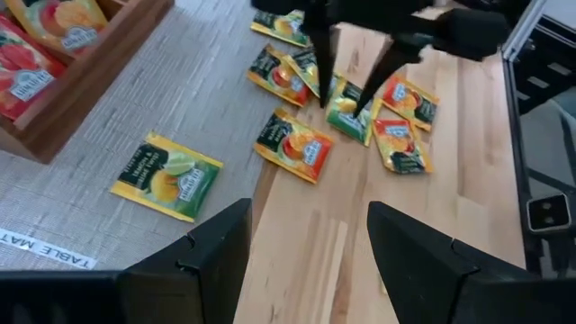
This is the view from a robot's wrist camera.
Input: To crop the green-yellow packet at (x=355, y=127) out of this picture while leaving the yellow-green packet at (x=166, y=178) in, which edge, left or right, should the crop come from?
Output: right
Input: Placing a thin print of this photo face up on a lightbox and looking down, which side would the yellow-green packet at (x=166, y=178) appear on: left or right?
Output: left
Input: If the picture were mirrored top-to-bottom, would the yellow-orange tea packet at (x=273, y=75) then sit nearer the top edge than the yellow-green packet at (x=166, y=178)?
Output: no
